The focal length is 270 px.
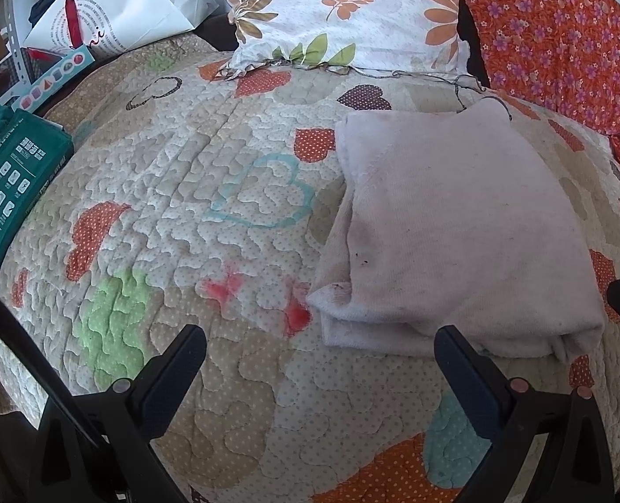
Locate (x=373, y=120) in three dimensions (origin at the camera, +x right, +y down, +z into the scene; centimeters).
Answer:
(5.7, -12.1, 22.4)

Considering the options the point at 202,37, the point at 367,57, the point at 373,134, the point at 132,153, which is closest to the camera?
the point at 373,134

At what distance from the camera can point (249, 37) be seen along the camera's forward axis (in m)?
0.350

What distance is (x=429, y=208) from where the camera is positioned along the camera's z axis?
150 mm

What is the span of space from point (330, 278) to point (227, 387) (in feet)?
0.292

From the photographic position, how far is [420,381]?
13.8 cm

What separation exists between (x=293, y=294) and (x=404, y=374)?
0.087m

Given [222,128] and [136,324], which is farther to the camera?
[222,128]

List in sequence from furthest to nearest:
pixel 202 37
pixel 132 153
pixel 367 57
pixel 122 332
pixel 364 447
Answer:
pixel 202 37 → pixel 367 57 → pixel 132 153 → pixel 122 332 → pixel 364 447

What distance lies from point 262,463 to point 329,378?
6.6cm

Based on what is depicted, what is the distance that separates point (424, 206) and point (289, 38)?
38.2 centimetres

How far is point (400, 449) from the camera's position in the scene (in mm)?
117

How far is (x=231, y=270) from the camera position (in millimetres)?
184

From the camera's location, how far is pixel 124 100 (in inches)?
13.89

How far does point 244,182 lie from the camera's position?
0.782 feet

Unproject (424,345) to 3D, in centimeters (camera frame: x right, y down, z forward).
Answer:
(6.5, 5.4, 13.6)

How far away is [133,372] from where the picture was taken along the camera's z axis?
0.138 meters

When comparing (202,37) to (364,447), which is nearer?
(364,447)

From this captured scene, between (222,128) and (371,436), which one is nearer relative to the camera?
(371,436)

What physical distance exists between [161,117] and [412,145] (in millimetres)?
333

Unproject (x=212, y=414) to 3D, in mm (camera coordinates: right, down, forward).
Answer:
(-58, 95, 130)

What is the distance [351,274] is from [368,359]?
5.5 centimetres

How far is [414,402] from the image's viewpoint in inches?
5.19
